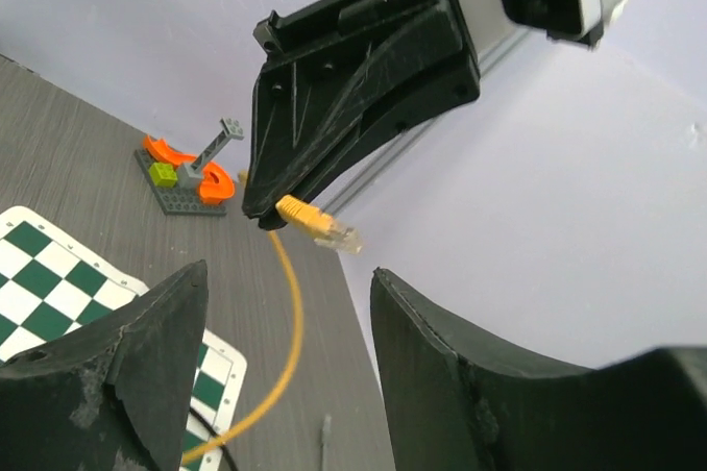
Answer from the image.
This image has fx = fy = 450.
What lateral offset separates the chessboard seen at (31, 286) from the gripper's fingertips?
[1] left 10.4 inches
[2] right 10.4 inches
1
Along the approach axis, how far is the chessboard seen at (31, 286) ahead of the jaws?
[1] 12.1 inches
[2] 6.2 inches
2
